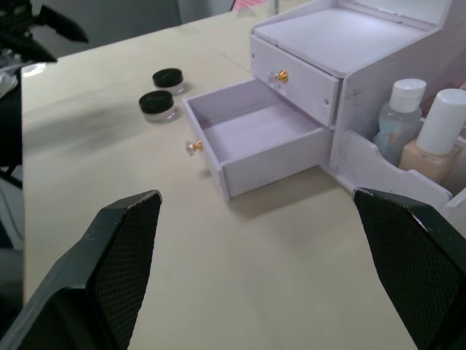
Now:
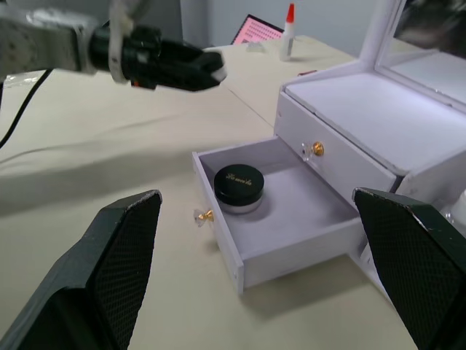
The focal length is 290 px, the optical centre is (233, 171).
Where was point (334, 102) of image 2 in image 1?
[295, 34]
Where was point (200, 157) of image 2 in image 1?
[189, 101]
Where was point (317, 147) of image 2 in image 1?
[281, 75]
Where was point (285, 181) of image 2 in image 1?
[267, 116]
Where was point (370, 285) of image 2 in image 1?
[340, 187]
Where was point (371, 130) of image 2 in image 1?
[323, 49]
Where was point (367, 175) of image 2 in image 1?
[319, 86]
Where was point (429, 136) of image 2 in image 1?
[373, 48]
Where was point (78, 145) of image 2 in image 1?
[89, 113]
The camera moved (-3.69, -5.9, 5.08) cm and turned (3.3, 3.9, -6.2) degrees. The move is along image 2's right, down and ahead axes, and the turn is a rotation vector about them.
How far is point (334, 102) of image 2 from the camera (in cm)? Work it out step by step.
In image 1: (295, 34)
Lens distortion: small
With the camera's turn undone = (295, 34) rotated by (-3.3, -3.9, 6.2) degrees = (286, 62)
Shift in x = 286 − 334 = -48 px
Pixels from centre = 286 − 233 = 53 px
Depth = (focal length × move right − pixels from centre × move ahead) ÷ shift = (290 × (-3.69) − 53 × 5.08) ÷ (-48) = (-1070.1 − 269.24) ÷ (-48) = -1339.34 ÷ (-48) = 27.9 cm
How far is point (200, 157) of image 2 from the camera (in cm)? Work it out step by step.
In image 1: (189, 101)
Lens distortion: small
With the camera's turn undone = (189, 101) rotated by (-3.3, -3.9, 6.2) degrees = (176, 112)
Shift in y = 112 − 157 = -45 px
Pixels from centre = 112 − 171 = -59 px
Depth = (focal length × move down − pixels from centre × move ahead) ÷ shift = (290 × (-5.9) − (-59) × 5.08) ÷ (-45) = (-1711 − (-299.72)) ÷ (-45) = -1411.28 ÷ (-45) = 31.4 cm
